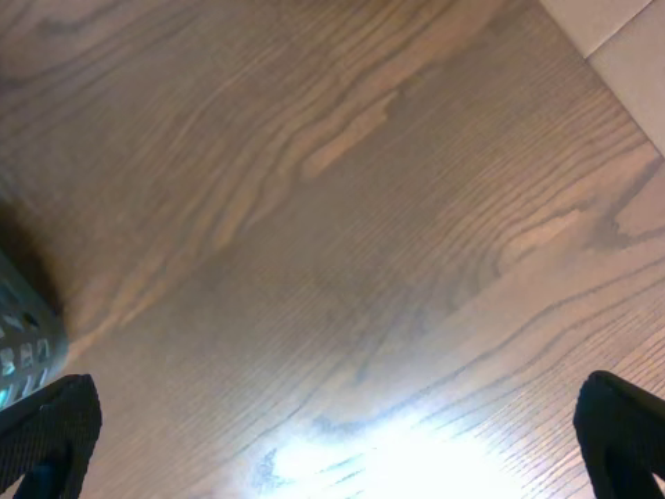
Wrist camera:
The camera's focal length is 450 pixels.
**What depth would a depth sensor at the camera report for the spot at pixel [312, 355]?
a: 42.6 centimeters
b: 16.8 centimeters
c: 26.8 centimeters**
a

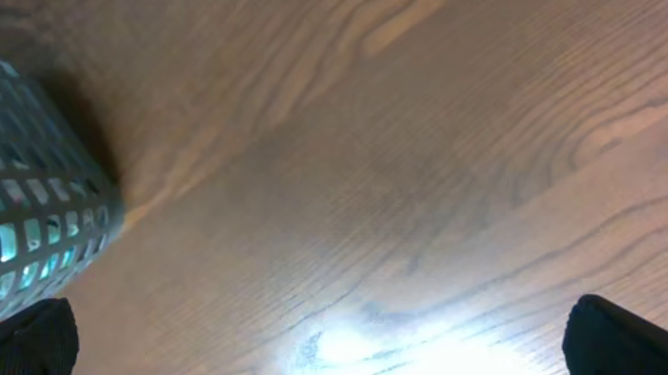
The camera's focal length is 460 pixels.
**What depth would a depth sensor at the camera report for the spot at pixel [523, 131]?
a: 39.5 centimeters
b: 19.8 centimeters**
a

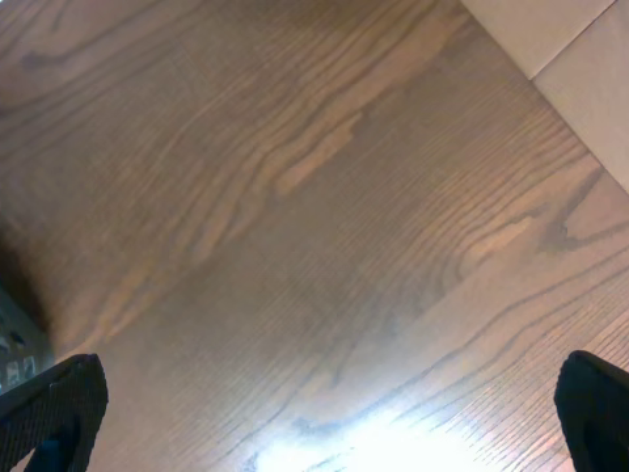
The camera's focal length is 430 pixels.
**What depth would a depth sensor at the camera report for the spot at pixel [106, 57]?
a: 66.8 centimeters
b: 45.5 centimeters
c: 31.0 centimeters
d: 98.2 centimeters**
b

